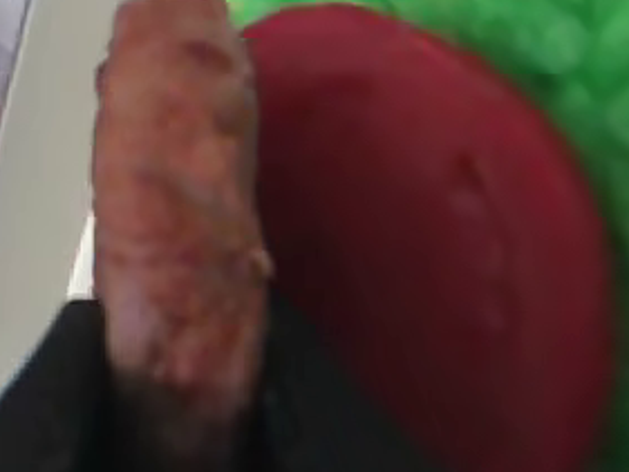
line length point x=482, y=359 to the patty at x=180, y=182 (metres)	0.043
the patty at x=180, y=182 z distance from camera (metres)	0.101
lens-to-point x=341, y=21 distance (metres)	0.137
